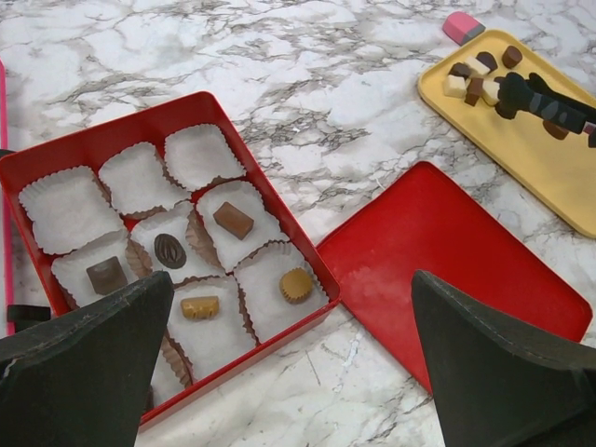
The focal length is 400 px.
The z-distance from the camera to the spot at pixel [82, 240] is 37.0 cm.
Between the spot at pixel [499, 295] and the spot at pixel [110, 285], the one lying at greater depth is the spot at pixel [499, 295].
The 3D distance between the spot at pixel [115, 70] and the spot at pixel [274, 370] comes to 38.7 cm.
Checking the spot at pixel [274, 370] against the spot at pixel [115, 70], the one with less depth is the spot at pixel [274, 370].
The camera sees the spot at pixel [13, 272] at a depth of 35.7 cm.
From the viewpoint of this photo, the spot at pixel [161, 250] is 37.3 cm away.
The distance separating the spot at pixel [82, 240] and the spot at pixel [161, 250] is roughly 7.1 cm.
